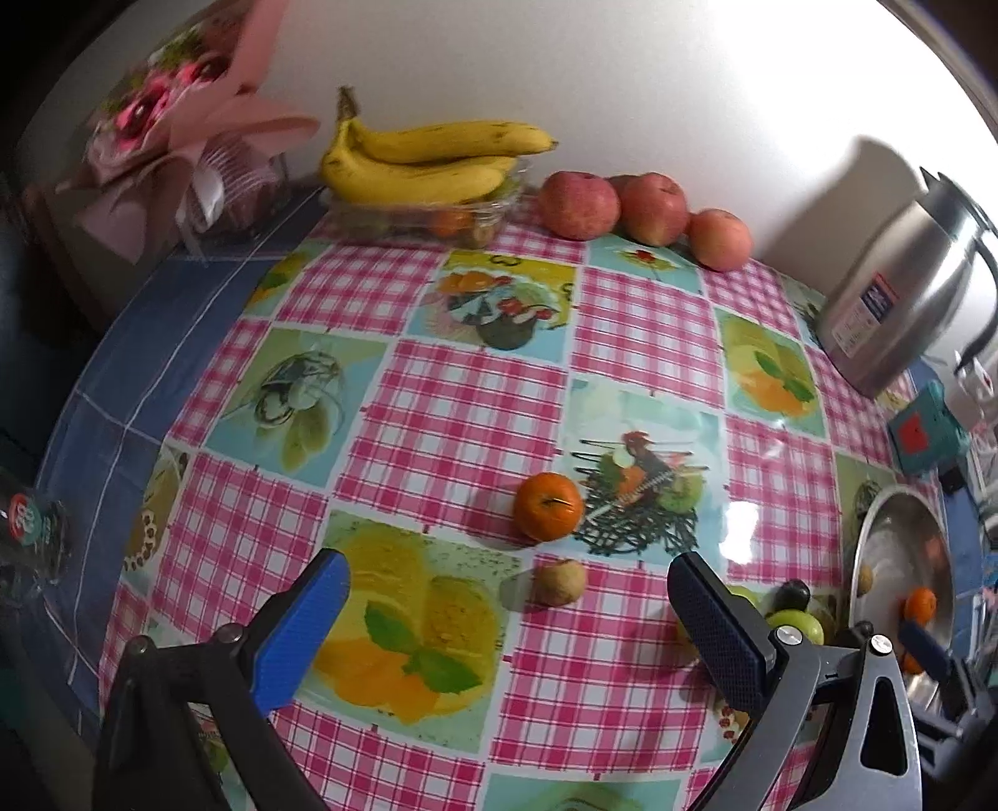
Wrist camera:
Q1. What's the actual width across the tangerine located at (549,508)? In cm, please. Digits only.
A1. 3.6

